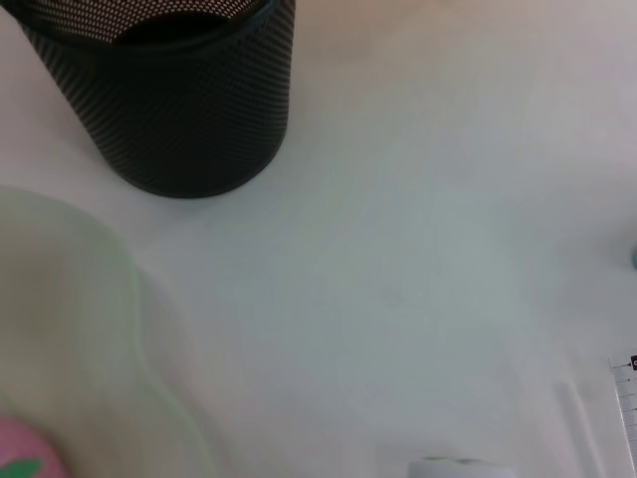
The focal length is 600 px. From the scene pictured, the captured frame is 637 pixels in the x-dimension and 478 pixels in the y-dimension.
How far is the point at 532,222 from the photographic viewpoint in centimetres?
24.4

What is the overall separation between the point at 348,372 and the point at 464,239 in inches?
2.75

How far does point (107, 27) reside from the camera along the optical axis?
0.771ft

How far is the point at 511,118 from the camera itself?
0.839 ft

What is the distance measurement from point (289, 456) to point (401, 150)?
12.7 cm

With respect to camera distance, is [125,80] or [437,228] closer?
[125,80]

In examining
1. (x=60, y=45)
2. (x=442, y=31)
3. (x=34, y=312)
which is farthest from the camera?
(x=442, y=31)

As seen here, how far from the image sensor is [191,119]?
0.179m

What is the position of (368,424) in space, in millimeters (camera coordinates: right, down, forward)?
(20, 66, 220)

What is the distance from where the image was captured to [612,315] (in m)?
0.236

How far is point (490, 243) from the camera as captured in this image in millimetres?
241

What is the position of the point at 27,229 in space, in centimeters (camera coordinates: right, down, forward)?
(-8.6, -0.4, 18.6)

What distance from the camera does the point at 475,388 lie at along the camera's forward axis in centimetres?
22.6

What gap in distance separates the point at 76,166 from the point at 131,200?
26mm

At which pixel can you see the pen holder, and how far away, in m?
(180, 100), 0.167 m

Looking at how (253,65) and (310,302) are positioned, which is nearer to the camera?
(253,65)

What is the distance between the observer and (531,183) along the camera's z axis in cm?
24.9

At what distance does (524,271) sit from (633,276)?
0.143ft
